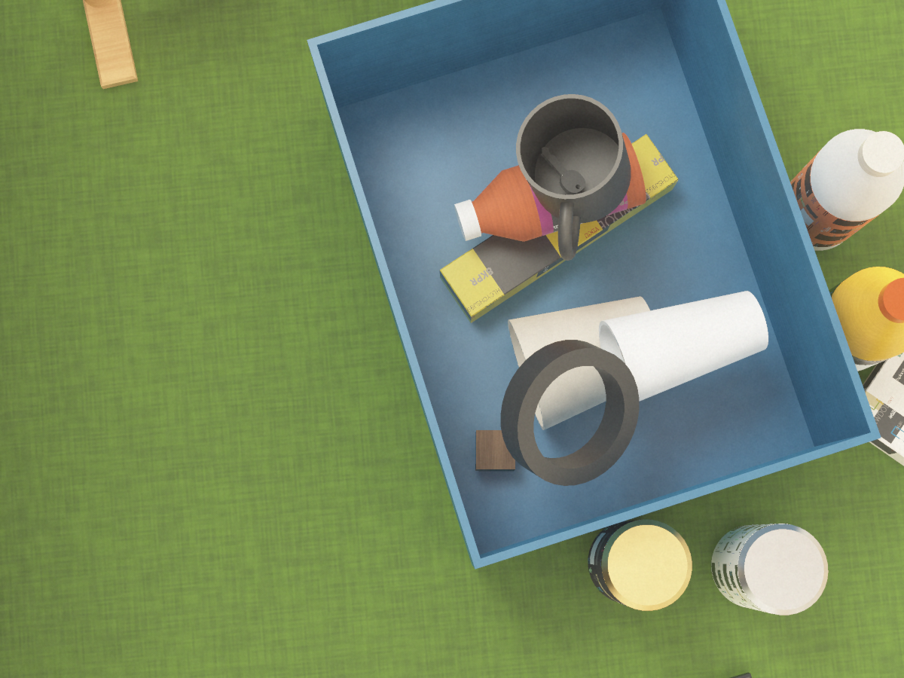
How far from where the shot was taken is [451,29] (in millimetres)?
1162

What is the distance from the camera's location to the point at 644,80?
1270mm

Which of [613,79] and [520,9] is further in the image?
[613,79]

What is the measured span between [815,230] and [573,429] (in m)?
0.25

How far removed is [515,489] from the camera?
1.23 m

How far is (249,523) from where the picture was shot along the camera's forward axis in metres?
1.23

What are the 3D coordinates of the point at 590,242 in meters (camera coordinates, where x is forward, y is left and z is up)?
(1.246, -0.114, 0.079)

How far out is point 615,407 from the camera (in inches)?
43.17

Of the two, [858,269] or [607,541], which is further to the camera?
[858,269]

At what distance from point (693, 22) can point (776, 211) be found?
17.4 centimetres

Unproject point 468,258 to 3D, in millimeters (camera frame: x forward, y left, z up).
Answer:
(1211, -14, 64)

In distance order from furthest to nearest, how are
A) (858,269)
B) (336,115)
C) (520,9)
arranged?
(858,269) > (520,9) > (336,115)

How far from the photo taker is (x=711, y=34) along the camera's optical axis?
3.767 ft

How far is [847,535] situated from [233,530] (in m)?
0.50

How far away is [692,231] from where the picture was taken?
1253 mm

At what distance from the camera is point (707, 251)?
1.25m
